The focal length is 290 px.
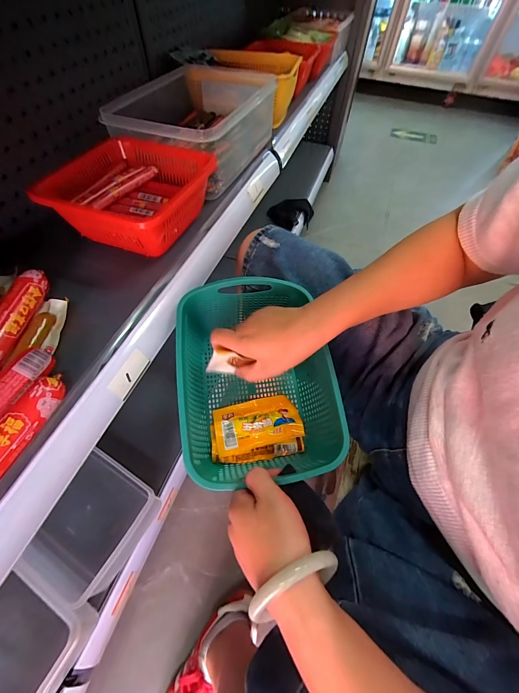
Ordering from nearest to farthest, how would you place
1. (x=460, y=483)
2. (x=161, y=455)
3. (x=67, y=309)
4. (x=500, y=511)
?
(x=500, y=511) < (x=460, y=483) < (x=67, y=309) < (x=161, y=455)

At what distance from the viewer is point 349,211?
55.59 inches

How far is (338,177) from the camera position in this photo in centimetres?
153.1

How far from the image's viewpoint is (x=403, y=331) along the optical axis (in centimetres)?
41.6

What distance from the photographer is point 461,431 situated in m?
0.264

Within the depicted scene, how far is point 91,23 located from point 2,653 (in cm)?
94.5

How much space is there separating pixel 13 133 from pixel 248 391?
47.8cm

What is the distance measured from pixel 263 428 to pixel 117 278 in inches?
10.96

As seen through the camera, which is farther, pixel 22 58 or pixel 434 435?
pixel 22 58

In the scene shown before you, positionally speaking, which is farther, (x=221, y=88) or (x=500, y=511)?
(x=221, y=88)

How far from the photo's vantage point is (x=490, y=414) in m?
0.231

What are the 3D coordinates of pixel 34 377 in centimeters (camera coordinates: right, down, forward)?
(-21.6, 3.0, 27.8)

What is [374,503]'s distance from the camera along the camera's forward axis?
0.367m

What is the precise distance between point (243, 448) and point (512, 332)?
0.297m

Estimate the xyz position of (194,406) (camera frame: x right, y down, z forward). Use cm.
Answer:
(-8.9, 8.2, 39.8)

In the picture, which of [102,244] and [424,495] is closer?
[424,495]

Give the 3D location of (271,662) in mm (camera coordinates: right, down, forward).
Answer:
(11, 296, 271)

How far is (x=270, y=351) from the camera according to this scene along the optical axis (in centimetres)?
32.8

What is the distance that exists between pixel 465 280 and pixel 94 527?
2.216 ft

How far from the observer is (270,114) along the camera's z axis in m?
0.600

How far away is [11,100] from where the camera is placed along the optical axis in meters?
0.383

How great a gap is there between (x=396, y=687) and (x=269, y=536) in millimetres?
118

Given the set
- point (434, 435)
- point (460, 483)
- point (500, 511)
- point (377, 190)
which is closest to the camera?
point (500, 511)
